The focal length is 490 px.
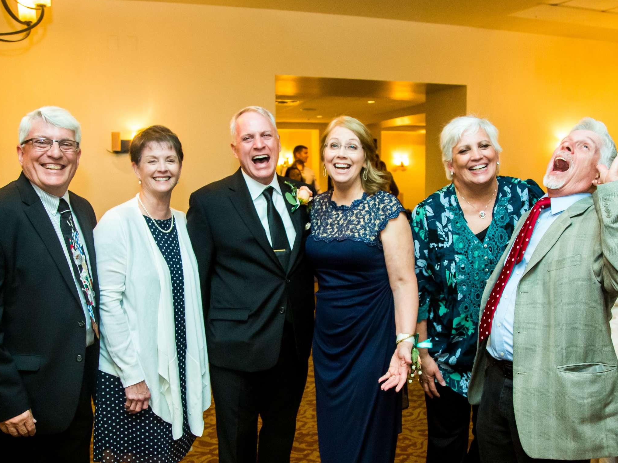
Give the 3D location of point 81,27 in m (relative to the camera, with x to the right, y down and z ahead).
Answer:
(-2.60, -2.34, 5.66)

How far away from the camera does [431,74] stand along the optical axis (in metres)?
7.01

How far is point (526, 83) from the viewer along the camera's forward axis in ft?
24.7

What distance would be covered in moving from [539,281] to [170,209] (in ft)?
4.81

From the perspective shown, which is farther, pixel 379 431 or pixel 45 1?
pixel 45 1

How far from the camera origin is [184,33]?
5945mm

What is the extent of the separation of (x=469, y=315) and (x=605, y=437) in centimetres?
67

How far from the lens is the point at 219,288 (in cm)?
211

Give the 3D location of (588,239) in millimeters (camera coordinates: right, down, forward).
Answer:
(845, 24, 1492)

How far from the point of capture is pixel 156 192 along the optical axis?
1.96 m

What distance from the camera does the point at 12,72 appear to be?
550 centimetres

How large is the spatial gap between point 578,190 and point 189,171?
511 cm

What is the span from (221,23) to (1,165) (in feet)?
9.96

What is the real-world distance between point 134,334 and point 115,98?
472 cm

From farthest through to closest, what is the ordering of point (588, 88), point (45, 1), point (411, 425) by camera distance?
point (588, 88)
point (45, 1)
point (411, 425)

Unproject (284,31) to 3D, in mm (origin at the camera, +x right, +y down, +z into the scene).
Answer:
(-308, -2538, 6276)

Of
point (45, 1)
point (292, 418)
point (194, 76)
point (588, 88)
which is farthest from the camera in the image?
point (588, 88)

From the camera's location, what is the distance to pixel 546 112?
766 cm

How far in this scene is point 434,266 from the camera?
2.12 metres

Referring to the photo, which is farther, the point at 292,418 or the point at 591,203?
the point at 292,418

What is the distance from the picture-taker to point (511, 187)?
214cm

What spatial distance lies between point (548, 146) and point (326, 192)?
259 inches

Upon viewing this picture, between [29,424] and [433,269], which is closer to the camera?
[29,424]
